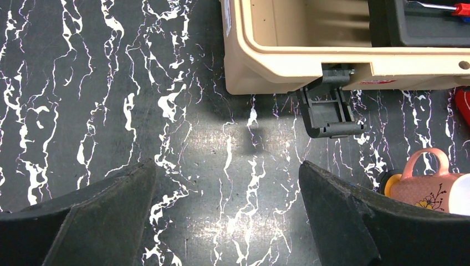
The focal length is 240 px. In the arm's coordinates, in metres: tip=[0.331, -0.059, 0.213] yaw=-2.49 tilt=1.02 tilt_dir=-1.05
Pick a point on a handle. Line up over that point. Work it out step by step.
Handle: pixel (443, 171)
Where the gripper would land: (200, 165)
Error right in the image ≈ 0.315 m
Error up in the image ≈ -0.009 m
Image right, in the arm's axes = (cos(yaw), sin(yaw)) = (cos(-2.49), sin(-2.49)) = (-0.795, -0.606)
Image up, in the arm's axes = (-sin(yaw), cos(yaw)) = (0.606, -0.795)
Move = error right × image right + error up × image up = 0.315 × (-0.795, -0.606) + (-0.009) × (0.606, -0.795) = (-0.256, -0.184) m
Target = tip + move = (0.331, -0.059) + (-0.256, -0.184) = (0.075, -0.243) m
Length of the move = √((-0.256)² + (-0.184)²) = 0.315 m
Already lined up (within 0.02 m)? 0.315 ≥ 0.02, so no
